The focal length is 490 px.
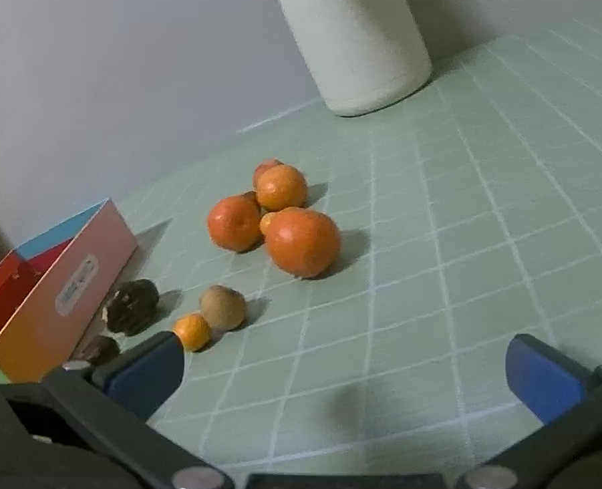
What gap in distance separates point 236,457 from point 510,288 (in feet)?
0.439

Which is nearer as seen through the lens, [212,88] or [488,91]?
[488,91]

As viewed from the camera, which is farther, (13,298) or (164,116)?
(164,116)

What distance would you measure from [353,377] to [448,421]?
0.053 meters

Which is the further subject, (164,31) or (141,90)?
(141,90)

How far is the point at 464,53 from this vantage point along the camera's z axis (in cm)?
54.0

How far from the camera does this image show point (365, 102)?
1.626 feet

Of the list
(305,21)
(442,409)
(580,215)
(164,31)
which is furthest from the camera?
(164,31)

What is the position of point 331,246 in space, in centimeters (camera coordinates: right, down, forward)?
(1.6, 0.1, 27.3)

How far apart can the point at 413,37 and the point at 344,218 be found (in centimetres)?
25.9

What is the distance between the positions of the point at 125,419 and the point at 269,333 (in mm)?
186

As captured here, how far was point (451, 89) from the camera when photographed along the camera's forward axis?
45.6 centimetres

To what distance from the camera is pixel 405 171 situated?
1.151 feet

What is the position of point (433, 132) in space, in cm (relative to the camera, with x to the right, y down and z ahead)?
(10.7, -9.1, 38.7)

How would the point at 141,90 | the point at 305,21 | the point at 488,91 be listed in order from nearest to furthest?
the point at 488,91, the point at 305,21, the point at 141,90

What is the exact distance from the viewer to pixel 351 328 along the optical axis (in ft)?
0.761

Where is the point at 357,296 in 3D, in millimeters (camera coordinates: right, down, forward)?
(29, 27, 253)

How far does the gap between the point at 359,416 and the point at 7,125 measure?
2.685 feet

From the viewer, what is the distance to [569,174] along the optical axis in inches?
9.65

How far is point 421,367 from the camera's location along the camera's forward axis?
18.6 cm

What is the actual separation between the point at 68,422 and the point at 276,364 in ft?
0.531

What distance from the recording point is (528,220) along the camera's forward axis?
23.1 cm

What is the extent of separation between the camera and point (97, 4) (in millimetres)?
611
